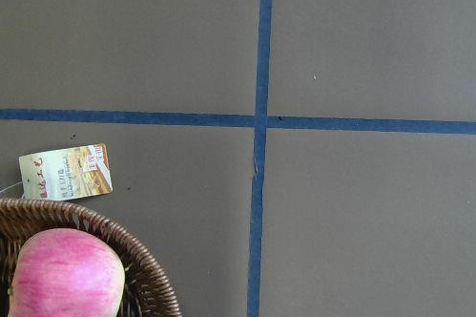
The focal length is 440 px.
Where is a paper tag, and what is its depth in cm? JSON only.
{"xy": [75, 173], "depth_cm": 36.8}
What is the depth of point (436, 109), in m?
0.363
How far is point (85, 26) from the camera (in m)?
0.374
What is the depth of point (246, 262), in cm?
37.1
